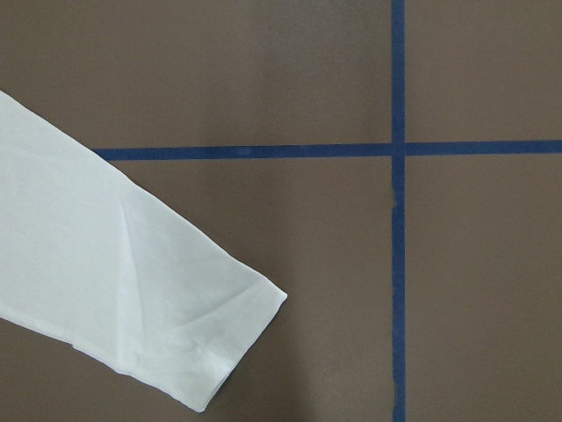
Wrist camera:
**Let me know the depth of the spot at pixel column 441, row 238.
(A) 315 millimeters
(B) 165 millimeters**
(A)

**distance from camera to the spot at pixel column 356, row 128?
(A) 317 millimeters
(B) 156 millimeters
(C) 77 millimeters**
(A)

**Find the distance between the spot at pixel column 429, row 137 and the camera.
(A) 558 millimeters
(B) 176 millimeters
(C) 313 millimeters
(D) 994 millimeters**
(C)

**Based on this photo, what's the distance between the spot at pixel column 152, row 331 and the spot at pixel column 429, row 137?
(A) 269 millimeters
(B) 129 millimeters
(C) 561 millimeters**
(A)

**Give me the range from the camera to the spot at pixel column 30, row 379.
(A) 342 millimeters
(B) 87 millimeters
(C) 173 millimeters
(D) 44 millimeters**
(A)

